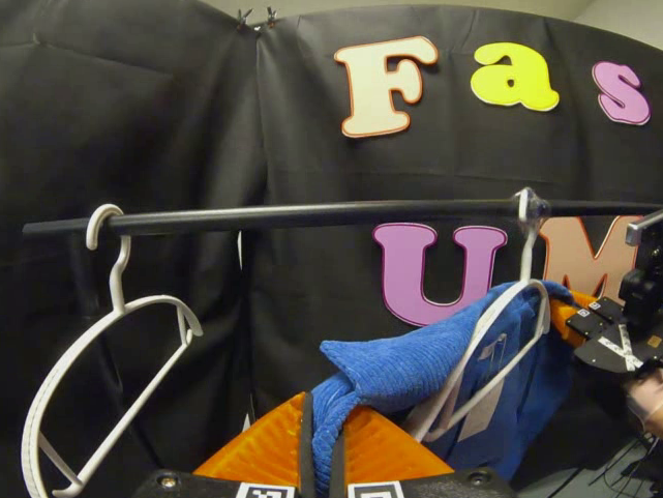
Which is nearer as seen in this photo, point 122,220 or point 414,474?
point 414,474

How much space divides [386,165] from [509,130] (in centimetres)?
31.7

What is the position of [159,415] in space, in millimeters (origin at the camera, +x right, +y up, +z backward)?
(-345, -385, -526)

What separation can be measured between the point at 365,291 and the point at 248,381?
1.437 ft

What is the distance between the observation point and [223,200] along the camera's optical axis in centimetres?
72.5

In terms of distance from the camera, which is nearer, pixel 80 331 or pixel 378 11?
pixel 80 331

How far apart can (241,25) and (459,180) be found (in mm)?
791

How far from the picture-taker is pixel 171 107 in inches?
21.95

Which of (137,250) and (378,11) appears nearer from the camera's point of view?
(137,250)

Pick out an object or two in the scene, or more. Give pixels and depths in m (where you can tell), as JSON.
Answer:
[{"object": "white hanger", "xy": [487, 354]}, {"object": "black rail", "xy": [301, 216], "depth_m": 0.222}]

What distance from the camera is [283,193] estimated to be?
32.72 inches

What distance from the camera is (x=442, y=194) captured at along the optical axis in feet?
2.357

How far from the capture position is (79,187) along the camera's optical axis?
1.287 feet

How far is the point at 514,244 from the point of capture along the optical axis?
26.75 inches

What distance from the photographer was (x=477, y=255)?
0.711 m

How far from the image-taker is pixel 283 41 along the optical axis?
2.563 ft

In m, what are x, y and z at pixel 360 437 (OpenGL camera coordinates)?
(0.011, -0.076, -0.100)

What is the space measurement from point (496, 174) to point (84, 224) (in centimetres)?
75.7
